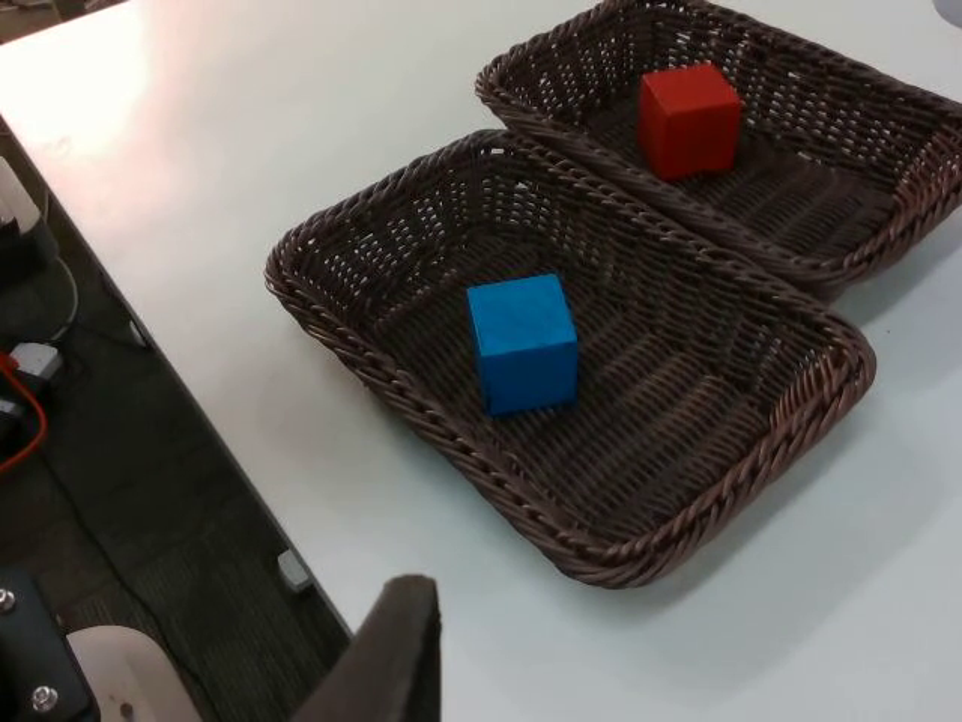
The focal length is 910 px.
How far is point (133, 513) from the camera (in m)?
1.400
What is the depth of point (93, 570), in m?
1.339
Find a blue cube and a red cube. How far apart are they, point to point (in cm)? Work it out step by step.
Blue cube: at (526, 339), depth ≈ 45.1 cm
Red cube: at (689, 104), depth ≈ 56.6 cm
Gap in the image plane ≈ 18.3 cm
Depth gap = 56.6 − 45.1 = 11.5 cm
Distance = √(gap in the image plane² + depth gap²) = √(18.3² + 11.5²) = 21.6 cm
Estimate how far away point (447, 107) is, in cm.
70.6
